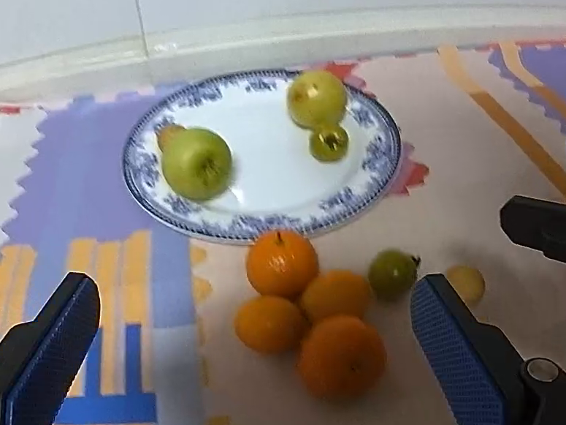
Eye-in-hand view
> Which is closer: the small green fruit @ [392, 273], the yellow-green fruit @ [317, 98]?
The small green fruit is closest.
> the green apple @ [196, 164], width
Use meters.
It measures about 0.050m.
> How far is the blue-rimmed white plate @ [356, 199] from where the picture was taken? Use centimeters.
Looks like 29.1cm.
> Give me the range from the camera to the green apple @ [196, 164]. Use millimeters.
Around 294mm.
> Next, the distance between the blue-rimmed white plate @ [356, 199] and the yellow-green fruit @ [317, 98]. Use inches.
They're about 3.8in apart.
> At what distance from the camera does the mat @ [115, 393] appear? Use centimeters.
Roughly 20.4cm from the viewpoint.
